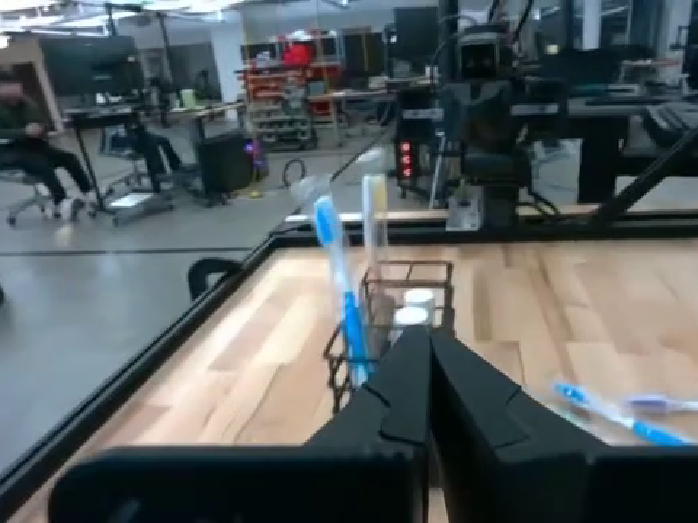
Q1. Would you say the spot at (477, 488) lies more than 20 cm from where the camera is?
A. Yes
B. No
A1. B. No

